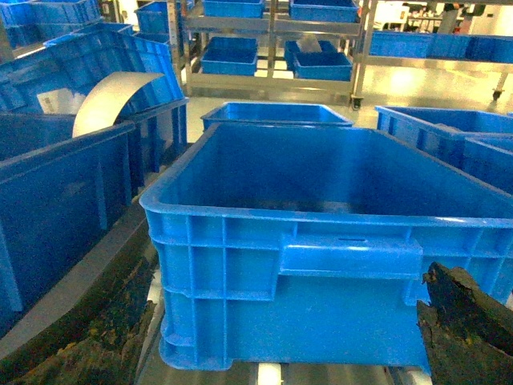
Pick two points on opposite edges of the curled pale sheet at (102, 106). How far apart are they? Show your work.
Actual size ≈ 16.3 cm
Edges: (72, 136), (138, 72)
Size in the image = √((138 - 72)² + (136 - 72)²) = 92 px
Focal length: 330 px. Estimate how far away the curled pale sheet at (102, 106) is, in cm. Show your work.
Depth = focal length · actual size / size in the image = 330 · 16.3 / 92 = 58.5 cm
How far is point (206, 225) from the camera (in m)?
0.233
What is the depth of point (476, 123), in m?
1.018
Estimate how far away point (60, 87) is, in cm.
62.2
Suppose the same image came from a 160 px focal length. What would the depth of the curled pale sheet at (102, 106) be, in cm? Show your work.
Depth = focal length · actual size / size in the image = 160 · 16.3 / 92 = 28.3 cm
